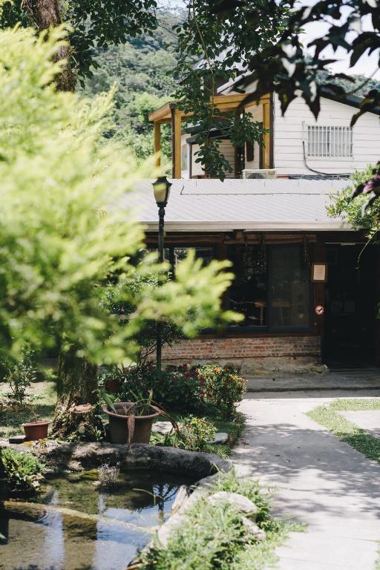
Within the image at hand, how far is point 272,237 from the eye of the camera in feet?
47.5

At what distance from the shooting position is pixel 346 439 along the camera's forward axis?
9.47 meters

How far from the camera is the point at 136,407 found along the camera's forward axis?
8.56 meters

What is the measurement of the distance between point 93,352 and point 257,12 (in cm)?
246

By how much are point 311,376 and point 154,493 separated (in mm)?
7537

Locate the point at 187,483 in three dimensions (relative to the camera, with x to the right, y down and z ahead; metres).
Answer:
(-0.03, 2.19, 7.52)

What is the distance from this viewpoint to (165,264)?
3771 millimetres

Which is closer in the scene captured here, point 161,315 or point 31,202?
point 31,202

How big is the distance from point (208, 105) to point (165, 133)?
99.8 ft

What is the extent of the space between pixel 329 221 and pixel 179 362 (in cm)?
416

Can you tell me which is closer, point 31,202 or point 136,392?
point 31,202

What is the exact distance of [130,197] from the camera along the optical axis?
11.3ft

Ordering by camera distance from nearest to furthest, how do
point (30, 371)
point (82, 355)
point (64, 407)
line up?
point (82, 355)
point (64, 407)
point (30, 371)

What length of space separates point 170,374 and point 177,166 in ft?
36.4

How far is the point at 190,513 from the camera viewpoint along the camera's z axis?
5.54m

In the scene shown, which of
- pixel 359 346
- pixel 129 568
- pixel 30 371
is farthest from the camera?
pixel 359 346

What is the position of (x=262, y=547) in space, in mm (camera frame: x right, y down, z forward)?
(570, 2067, 5371)

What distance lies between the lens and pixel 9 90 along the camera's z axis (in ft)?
10.1

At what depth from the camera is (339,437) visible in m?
9.61

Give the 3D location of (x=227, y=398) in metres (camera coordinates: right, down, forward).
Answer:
(0.59, 1.79, 10.71)

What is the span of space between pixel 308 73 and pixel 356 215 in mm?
8345

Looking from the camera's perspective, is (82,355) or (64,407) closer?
(82,355)

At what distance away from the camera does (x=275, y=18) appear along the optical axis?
11188 millimetres
